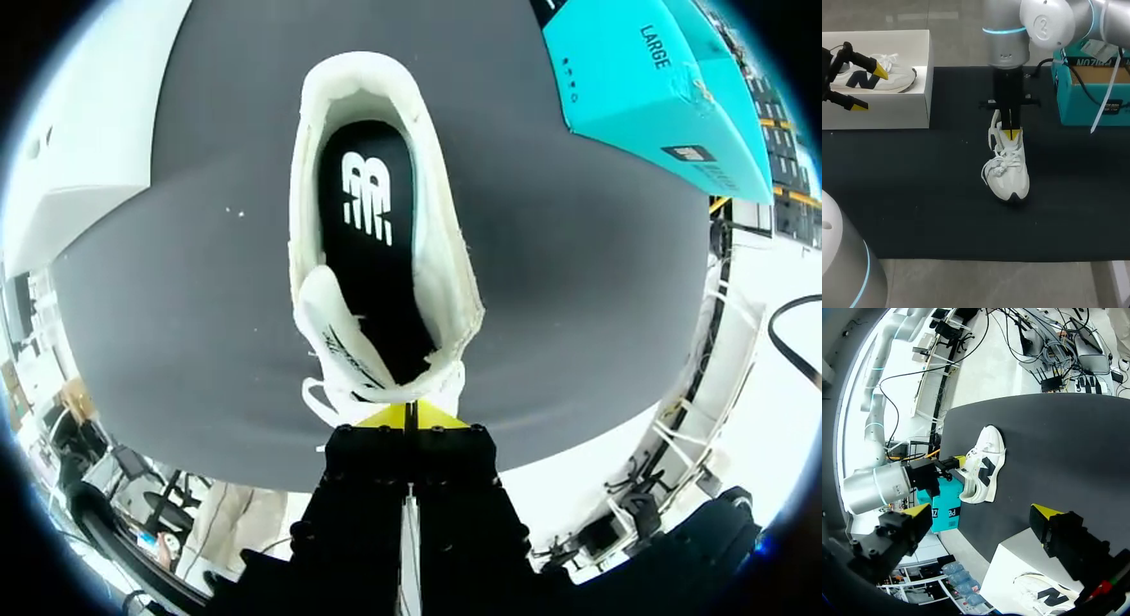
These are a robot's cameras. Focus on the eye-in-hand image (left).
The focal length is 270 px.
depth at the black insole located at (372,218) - 160 mm
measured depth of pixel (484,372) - 248 mm
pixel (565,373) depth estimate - 264 mm
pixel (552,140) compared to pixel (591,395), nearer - Pixel (552,140)
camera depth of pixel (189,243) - 179 mm
